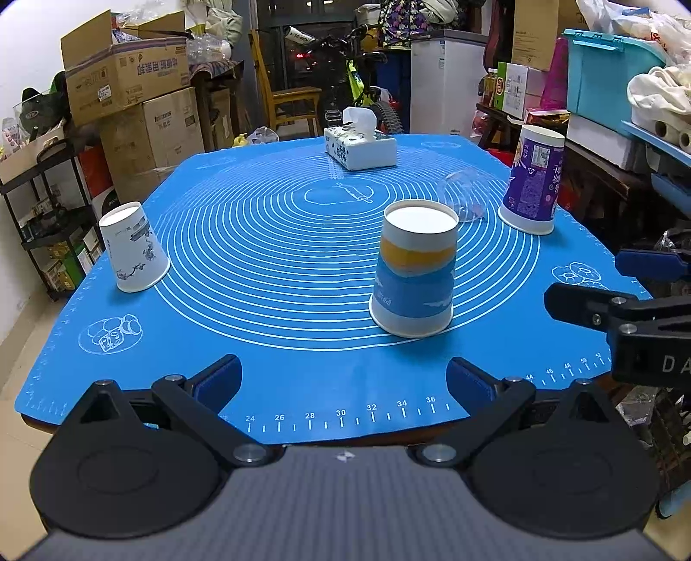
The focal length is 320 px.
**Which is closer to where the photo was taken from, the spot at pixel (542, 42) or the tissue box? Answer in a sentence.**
That's the tissue box.

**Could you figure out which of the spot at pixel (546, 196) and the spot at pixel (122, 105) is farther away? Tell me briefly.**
The spot at pixel (122, 105), by depth.

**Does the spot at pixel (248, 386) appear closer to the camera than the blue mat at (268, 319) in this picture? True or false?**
True

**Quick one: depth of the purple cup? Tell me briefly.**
32 cm, roughly.

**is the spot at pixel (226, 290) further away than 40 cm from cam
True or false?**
False

